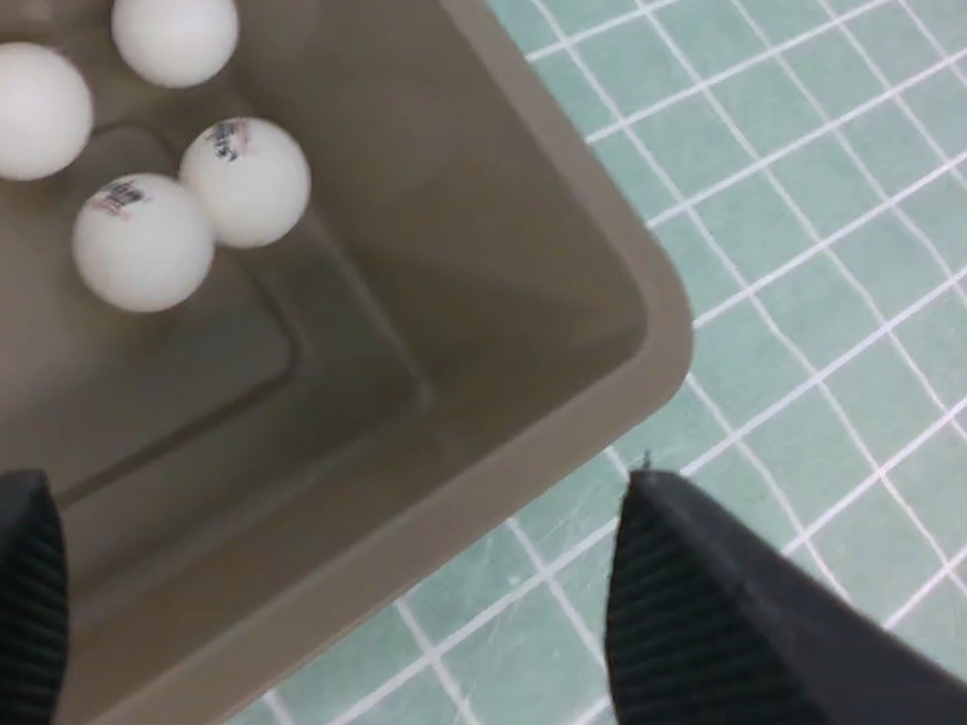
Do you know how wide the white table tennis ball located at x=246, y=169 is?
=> 3.4 centimetres
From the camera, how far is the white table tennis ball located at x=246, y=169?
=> 36.1 centimetres.
